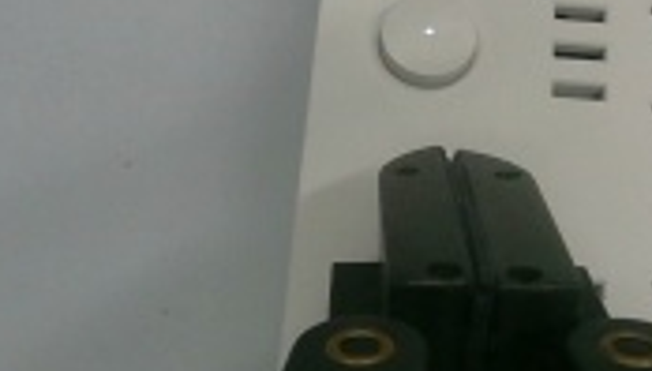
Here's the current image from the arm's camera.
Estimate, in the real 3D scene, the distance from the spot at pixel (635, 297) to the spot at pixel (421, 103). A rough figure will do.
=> 0.04 meters.
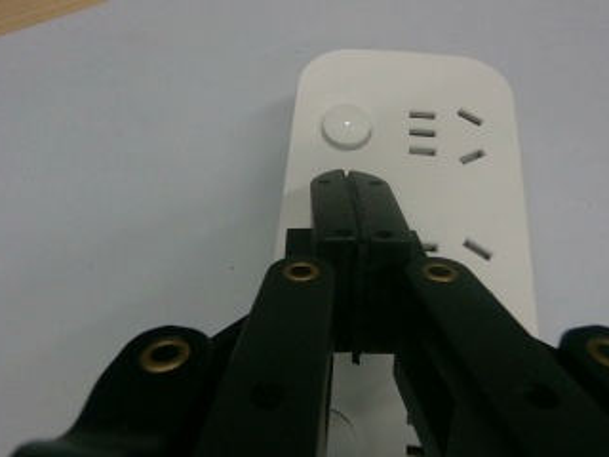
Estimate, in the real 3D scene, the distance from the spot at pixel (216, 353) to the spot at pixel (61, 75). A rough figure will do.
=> 0.17 meters.
